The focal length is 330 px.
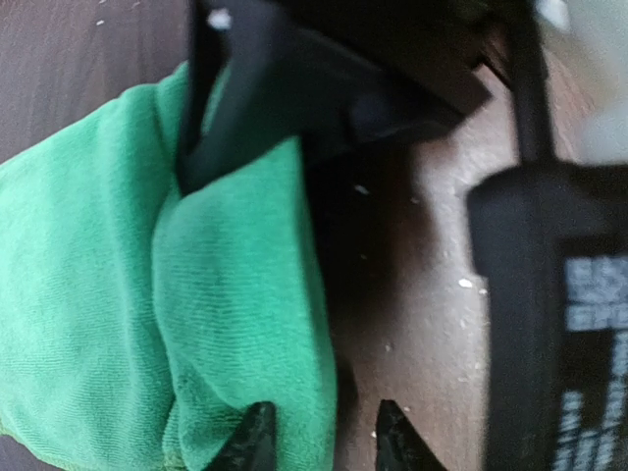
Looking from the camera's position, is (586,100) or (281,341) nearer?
(281,341)

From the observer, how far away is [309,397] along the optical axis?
0.273 ft

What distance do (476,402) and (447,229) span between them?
0.222ft

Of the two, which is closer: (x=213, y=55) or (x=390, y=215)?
(x=213, y=55)

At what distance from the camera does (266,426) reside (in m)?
0.077

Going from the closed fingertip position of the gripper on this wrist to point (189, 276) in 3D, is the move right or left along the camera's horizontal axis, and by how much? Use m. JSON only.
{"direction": "left", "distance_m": 0.037}

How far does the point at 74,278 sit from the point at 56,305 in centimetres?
1.6

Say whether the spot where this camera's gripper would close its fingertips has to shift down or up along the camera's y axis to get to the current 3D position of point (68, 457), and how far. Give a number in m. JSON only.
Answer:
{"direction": "down", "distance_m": 0.044}

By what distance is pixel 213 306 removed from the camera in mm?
82

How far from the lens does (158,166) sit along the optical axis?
0.104m

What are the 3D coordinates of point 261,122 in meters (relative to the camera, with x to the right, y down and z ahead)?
(-0.011, -0.023, 0.058)

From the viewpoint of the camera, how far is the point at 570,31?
11.3 centimetres

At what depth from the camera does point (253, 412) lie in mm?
81

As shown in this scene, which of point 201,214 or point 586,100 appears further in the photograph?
point 586,100

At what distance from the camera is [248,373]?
3.25 inches

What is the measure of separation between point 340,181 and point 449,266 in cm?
5.0

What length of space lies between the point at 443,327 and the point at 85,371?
136mm

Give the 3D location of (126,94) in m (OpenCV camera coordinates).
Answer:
(-0.075, -0.058, 0.102)

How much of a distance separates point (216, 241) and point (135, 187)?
0.145 feet

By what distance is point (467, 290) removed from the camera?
0.111 m

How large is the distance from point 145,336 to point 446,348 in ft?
0.342

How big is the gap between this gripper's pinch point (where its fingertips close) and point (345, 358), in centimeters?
2.4

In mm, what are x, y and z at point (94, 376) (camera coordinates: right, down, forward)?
(-86, 49, 98)

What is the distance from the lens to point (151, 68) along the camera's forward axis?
0.125 meters

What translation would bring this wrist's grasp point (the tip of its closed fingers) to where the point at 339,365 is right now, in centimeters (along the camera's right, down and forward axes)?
(0.5, -1.0, 1.9)
